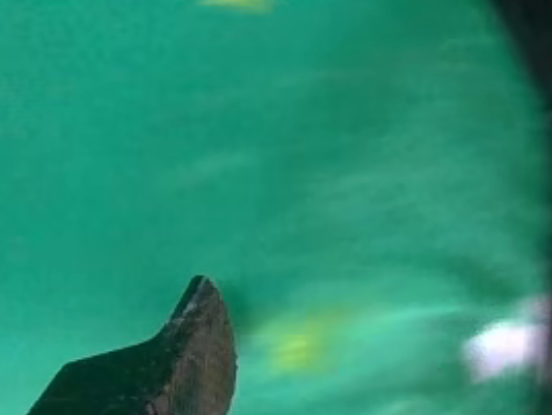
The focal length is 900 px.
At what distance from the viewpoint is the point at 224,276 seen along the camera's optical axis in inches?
6.67

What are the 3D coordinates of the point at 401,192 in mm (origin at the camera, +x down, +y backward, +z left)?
(-3, -163, -23)

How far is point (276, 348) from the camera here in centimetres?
17.2

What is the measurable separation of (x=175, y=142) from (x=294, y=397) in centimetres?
5.3

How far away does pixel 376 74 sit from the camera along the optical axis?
0.158m

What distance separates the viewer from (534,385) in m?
0.168

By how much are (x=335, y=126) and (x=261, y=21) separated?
0.022m

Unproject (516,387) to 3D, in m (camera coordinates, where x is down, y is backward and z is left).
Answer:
(0.035, -0.169, -0.047)

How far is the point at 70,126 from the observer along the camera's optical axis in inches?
6.58

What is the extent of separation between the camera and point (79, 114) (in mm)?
167

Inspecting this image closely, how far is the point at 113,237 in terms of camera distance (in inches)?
6.72

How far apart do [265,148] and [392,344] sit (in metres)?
0.044

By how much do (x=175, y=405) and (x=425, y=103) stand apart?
0.228ft

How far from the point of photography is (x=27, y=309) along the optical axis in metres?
0.176

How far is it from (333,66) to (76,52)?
0.144 ft

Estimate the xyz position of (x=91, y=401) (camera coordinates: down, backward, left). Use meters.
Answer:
(0.024, -0.118, 0.022)

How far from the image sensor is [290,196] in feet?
0.542
